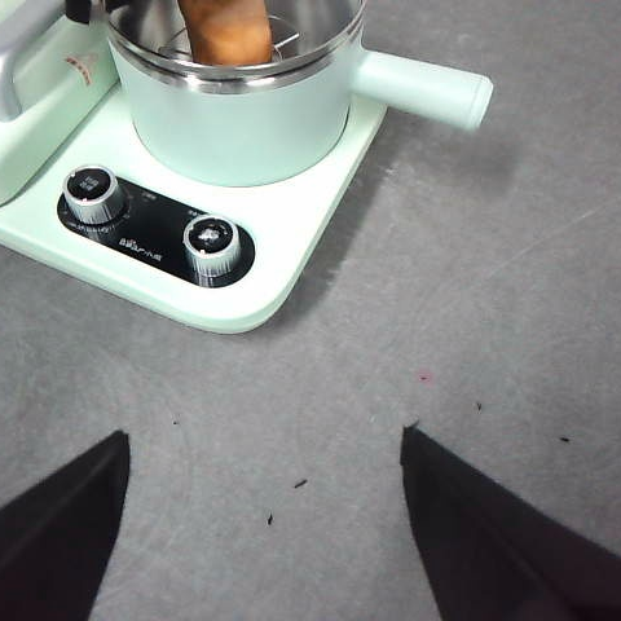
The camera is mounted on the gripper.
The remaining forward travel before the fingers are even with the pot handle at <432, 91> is 25.9 cm.
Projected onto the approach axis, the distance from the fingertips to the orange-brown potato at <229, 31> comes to 27.1 cm.
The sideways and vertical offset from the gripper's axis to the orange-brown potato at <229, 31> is 2.0 cm left and 9.9 cm up.
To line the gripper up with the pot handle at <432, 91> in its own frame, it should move 9.8 cm right and 6.7 cm up.
